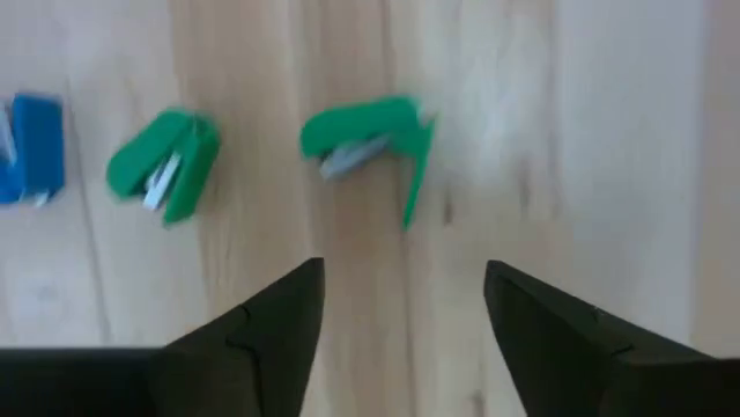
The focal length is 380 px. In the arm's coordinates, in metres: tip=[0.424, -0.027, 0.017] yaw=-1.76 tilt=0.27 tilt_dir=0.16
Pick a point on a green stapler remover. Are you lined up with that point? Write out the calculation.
Green stapler remover: pixel (372, 130)
Going straight down, the gripper lands at: (409, 255)
Offset right in the picture ≈ -0.012 m
Offset up in the picture ≈ 0.041 m
Picture right, in the arm's axes = (cos(yaw), sin(yaw)) = (cos(-1.76), sin(-1.76)) = (-0.188, -0.982)
Picture up, in the arm's axes = (-sin(yaw), cos(yaw)) = (0.982, -0.188)
Move = offset right × picture right + offset up × picture up = -0.012 × (-0.188, -0.982) + 0.041 × (0.982, -0.188) = (0.043, 0.004) m
Target = tip + move = (0.424, -0.027) + (0.043, 0.004) = (0.467, -0.023) m
Length of the move = √(0.043² + 0.004²) = 0.043 m
Lined up (within 0.02 m)? 0.043 ≥ 0.02, so no
